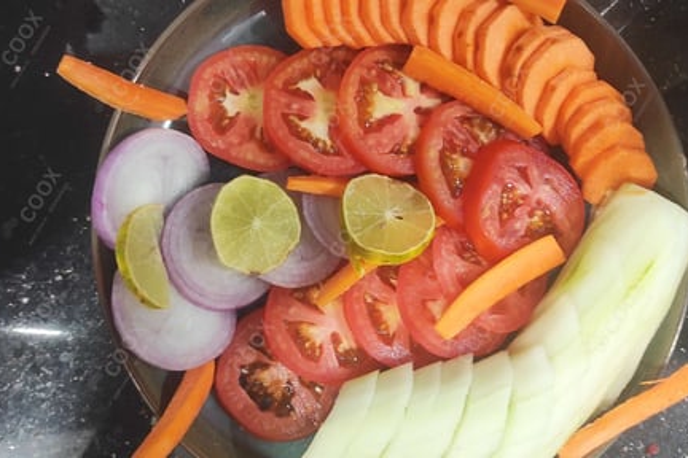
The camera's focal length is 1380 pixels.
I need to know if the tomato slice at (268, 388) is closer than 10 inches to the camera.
no
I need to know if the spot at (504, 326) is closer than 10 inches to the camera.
no
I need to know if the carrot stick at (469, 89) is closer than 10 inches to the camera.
no
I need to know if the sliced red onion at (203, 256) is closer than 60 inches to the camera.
yes
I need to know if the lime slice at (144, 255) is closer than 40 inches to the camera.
yes
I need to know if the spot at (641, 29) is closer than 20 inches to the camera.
no
